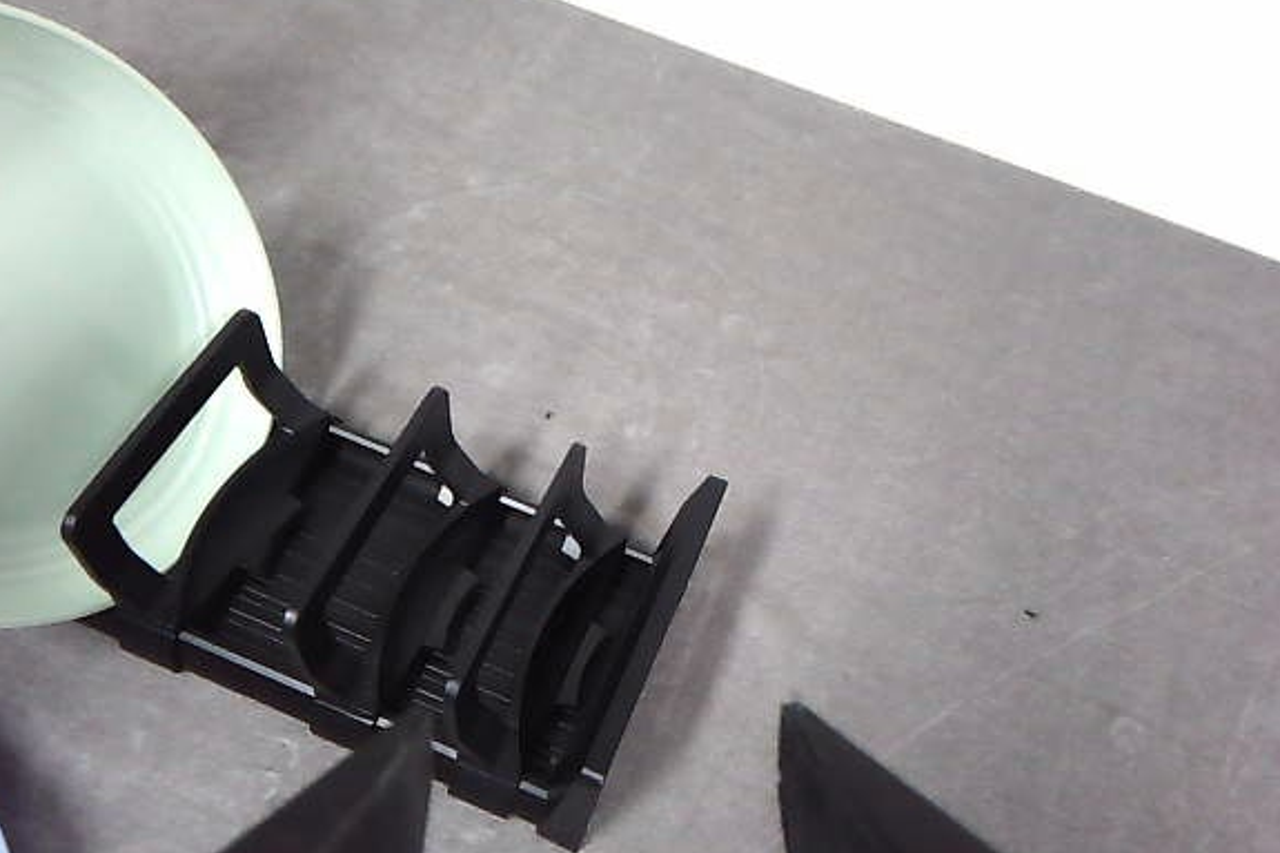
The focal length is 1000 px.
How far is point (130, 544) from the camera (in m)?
0.36
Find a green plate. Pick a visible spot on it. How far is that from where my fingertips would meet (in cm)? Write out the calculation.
Where the fingertips would meet: at (611, 741), depth ≈ 12.3 cm
Green plate: at (32, 304), depth ≈ 35.5 cm
Ahead = object depth − fingertip depth = 35.5 − 12.3 = 23.2 cm
Right of the fingertips ≈ -20.2 cm
Down from the fingertips ≈ -9.9 cm
Total distance = √(ahead² + right² + down²) = √(23.2² + (-20.2)² + (-9.9)²) = 32.3 cm
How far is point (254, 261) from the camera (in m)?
0.40
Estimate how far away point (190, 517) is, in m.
0.38
